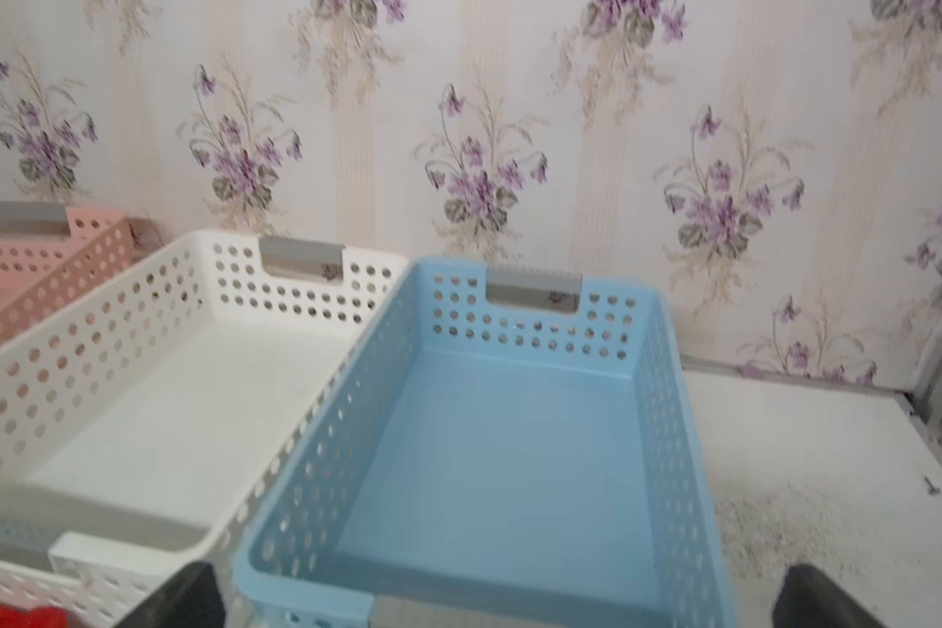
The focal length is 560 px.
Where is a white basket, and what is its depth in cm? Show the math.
Location: (83, 465)
Edge pixels: (3, 601), (163, 247)
Size in pixels = √((163 - 3)² + (601 - 247)²) = 388 px
Actual size ≈ 25.8 cm
Depth = focal length · actual size / size in pixels = 560 · 25.8 / 388 = 37.2 cm
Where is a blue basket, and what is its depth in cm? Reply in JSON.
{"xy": [478, 559], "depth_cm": 33.3}
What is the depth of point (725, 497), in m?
0.385
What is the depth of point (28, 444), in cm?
36.8
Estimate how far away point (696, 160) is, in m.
0.486
